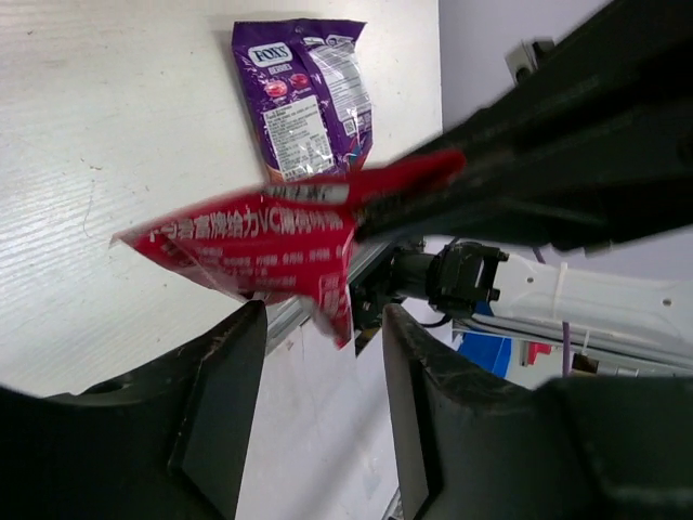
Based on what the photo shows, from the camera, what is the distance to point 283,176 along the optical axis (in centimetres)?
34.4

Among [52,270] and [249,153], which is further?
[249,153]

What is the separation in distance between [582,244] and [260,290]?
0.106 metres

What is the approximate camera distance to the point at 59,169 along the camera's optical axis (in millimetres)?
221

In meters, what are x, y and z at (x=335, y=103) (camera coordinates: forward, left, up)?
(0.357, 0.003, 0.135)

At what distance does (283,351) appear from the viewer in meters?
0.403

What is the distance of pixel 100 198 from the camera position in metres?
0.242

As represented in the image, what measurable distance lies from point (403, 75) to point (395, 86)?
2.6 centimetres

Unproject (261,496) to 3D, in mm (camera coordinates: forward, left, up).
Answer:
(419, 76, -231)

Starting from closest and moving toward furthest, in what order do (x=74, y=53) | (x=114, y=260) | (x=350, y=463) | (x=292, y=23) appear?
(x=74, y=53) → (x=114, y=260) → (x=292, y=23) → (x=350, y=463)

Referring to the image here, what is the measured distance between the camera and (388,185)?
0.109 m

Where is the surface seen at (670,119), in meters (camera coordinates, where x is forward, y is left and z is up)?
(0.092, -0.072, 0.031)

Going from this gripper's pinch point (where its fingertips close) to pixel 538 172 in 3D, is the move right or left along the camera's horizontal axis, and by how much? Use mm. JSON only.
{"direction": "right", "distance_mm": 53}

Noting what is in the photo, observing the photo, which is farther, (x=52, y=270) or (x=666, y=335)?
(x=666, y=335)

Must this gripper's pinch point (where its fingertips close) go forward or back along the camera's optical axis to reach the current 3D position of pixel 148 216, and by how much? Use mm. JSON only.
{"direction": "forward", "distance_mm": 120}

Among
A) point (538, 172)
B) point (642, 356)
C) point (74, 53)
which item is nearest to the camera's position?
point (538, 172)

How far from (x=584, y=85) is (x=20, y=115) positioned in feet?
0.782

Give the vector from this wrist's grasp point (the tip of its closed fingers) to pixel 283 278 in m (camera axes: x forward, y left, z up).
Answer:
(-0.038, 0.009, 0.013)

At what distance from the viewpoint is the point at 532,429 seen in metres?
0.040

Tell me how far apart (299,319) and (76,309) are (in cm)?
21.9

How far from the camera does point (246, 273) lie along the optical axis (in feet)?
0.364

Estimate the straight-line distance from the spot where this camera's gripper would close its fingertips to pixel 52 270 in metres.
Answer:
0.167

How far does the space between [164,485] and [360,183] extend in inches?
3.07

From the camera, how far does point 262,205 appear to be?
4.09 inches

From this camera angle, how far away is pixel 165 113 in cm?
26.8

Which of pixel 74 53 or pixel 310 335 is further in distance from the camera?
pixel 310 335

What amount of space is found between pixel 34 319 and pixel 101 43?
152 mm
